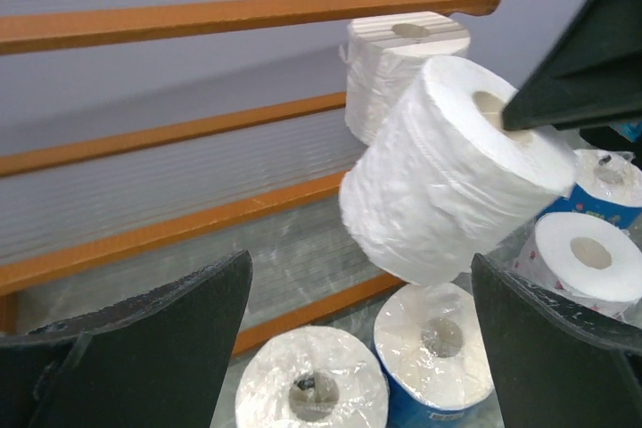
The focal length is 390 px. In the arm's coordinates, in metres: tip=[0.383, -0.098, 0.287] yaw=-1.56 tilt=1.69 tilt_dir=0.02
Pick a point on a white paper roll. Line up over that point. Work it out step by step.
White paper roll: pixel (311, 382)
Going straight down, the gripper lands at: (345, 414)
Offset right in the image ≈ -0.025 m
Offset up in the image ≈ 0.021 m
Image right, in the arm's axes = (cos(yaw), sin(yaw)) = (cos(-1.56), sin(-1.56)) = (0.011, -1.000)
Image up, in the arm's axes = (-sin(yaw), cos(yaw)) = (1.000, 0.011)
Move = offset right × image right + offset up × image up = -0.025 × (0.011, -1.000) + 0.021 × (1.000, 0.011) = (0.021, 0.025) m
New position = tip + move = (0.383, -0.098) + (0.021, 0.025) = (0.404, -0.073) m
Distance to move = √(0.021² + 0.025²) = 0.033 m
Lined up before the move (within 0.02 m)? 0.033 ≥ 0.02, so no
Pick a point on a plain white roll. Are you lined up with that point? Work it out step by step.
Plain white roll: pixel (450, 180)
Going straight down, the gripper lands at: (345, 414)
Offset right in the image ≈ 0.042 m
Offset up in the image ≈ 0.050 m
Image right, in the arm's axes = (cos(yaw), sin(yaw)) = (cos(-1.56), sin(-1.56)) = (0.011, -1.000)
Image up, in the arm's axes = (-sin(yaw), cos(yaw)) = (1.000, 0.011)
Move = offset right × image right + offset up × image up = 0.042 × (0.011, -1.000) + 0.050 × (1.000, 0.011) = (0.050, -0.041) m
New position = tip + move = (0.383, -0.098) + (0.050, -0.041) = (0.433, -0.139) m
Distance to move = √(0.050² + (-0.041)²) = 0.065 m
Lined up (within 0.02 m)? 0.065 ≥ 0.02, so no
